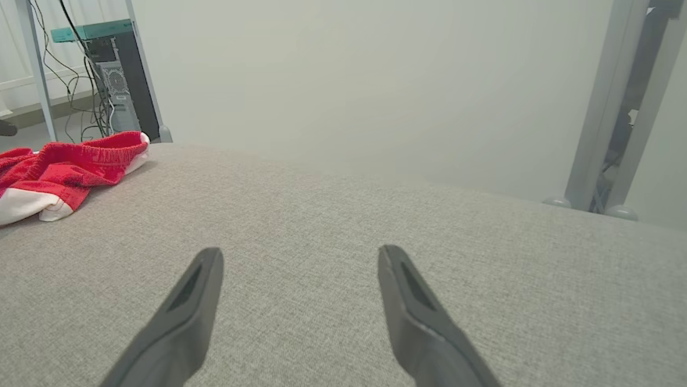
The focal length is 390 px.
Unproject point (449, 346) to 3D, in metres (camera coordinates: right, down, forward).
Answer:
(0.020, 0.030, 0.075)

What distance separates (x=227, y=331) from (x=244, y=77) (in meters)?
0.70

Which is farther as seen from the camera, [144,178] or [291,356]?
[144,178]

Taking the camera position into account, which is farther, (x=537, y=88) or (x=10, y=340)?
(x=537, y=88)

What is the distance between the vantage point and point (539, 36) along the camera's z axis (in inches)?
20.07

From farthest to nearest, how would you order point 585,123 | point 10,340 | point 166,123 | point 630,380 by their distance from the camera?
point 166,123, point 585,123, point 10,340, point 630,380

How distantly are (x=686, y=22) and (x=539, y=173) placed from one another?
212 mm

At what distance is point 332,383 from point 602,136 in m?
0.51

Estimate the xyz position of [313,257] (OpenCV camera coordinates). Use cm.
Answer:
(-1.7, 3.7, 22.1)

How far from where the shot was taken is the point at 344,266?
0.691 feet

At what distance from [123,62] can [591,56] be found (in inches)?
48.55

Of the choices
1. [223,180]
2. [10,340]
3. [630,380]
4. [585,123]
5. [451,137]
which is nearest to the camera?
[630,380]

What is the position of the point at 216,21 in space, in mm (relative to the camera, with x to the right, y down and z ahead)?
(-253, -342, 772)

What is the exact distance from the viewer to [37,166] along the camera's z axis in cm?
29.8

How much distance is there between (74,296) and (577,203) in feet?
1.92

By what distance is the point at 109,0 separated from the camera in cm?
161.7

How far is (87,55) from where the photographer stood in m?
1.20

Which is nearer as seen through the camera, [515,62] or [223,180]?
[223,180]

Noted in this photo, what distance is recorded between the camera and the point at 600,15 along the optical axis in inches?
18.62

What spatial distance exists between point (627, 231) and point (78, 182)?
0.40 metres

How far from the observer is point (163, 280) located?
206 millimetres

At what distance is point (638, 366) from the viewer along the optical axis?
14.8cm

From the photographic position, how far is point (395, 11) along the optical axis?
58.8 cm
